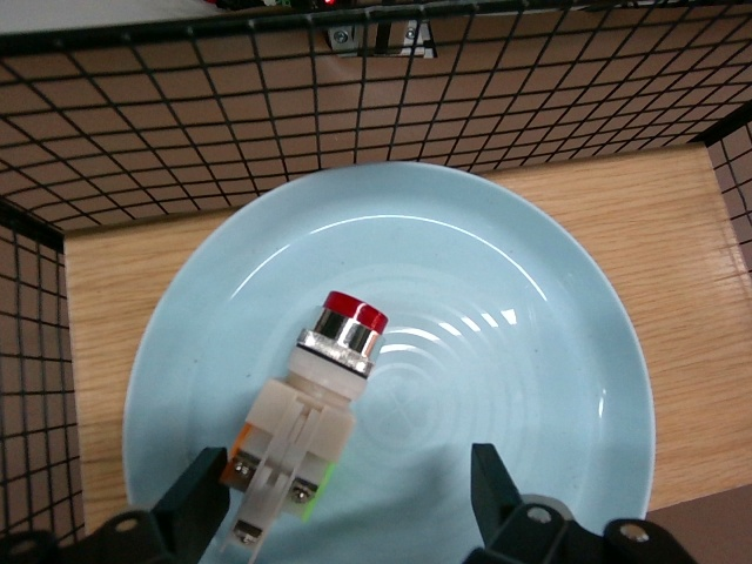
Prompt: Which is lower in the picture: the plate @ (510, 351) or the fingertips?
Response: The fingertips

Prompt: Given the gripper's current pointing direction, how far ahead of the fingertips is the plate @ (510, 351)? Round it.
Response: Roughly 2 cm

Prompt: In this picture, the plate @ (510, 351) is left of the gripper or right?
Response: Right

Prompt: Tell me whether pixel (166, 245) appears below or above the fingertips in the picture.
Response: Above

